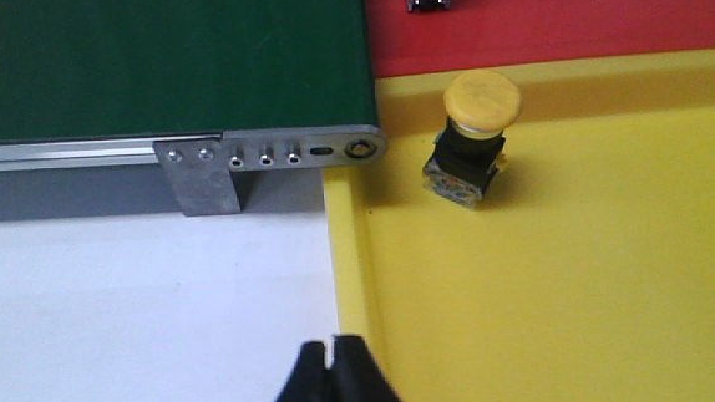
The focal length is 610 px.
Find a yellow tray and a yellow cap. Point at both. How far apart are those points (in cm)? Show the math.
Yellow tray: pixel (548, 324), depth ≈ 31.6 cm
Yellow cap: pixel (482, 100), depth ≈ 29.5 cm
Difference in the image plane ≈ 11.8 cm
Depth difference = 31.6 − 29.5 = 2.1 cm
Straight-line distance = √(difference in the image plane² + depth difference²) = √(11.8² + 2.1²) = 12.0 cm
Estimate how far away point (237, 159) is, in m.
0.306
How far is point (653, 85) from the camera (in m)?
0.373
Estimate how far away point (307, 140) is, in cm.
29.9
